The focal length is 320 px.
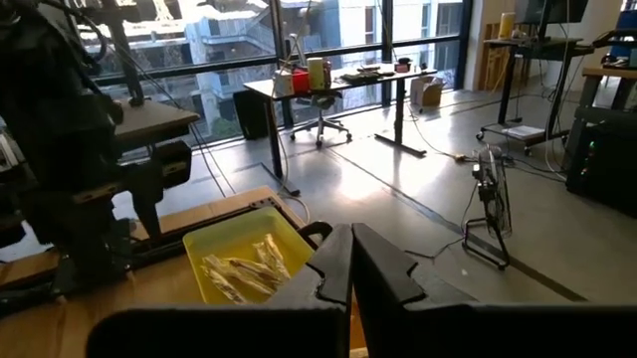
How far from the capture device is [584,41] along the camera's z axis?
106.06 inches

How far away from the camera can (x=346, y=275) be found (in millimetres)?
69

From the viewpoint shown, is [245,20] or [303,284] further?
[245,20]

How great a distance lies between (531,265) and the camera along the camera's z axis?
1.722 m

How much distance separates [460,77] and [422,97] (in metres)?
1.179

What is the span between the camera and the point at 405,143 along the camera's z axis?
3.411 meters

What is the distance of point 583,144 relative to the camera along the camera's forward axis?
2.316 metres

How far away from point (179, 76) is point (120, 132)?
9.158 ft

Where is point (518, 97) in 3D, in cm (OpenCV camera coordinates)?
(256.5, -107.6, 424.9)

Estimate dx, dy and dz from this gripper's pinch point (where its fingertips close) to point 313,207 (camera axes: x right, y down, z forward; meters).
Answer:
(-0.101, 0.195, 2.299)

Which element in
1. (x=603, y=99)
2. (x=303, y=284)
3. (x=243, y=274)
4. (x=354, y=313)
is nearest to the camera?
(x=303, y=284)

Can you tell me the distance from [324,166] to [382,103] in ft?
6.865

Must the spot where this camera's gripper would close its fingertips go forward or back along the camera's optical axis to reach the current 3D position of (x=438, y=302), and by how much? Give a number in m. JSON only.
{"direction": "back", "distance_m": 0.053}

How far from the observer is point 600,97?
8.638 feet

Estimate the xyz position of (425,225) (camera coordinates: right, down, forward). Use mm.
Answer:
(660, 306, 2117)

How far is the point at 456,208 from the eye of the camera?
228.0 centimetres

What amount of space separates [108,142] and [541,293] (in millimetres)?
1870

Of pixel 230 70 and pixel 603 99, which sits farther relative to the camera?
pixel 230 70

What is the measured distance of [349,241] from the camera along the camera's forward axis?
3.48 inches

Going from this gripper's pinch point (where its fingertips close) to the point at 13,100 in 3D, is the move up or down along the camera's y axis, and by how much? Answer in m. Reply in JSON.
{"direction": "up", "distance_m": 0.084}

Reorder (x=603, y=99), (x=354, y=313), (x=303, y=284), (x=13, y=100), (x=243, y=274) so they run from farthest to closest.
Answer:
(x=603, y=99)
(x=243, y=274)
(x=354, y=313)
(x=13, y=100)
(x=303, y=284)

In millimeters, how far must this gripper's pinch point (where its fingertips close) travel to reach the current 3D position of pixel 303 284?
48

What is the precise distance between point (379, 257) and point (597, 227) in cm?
256.9

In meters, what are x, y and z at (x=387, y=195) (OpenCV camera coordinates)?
(0.484, 0.129, 2.497)

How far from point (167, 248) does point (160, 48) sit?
330.0cm

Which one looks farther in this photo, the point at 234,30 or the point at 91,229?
the point at 234,30

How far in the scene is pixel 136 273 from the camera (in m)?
0.613
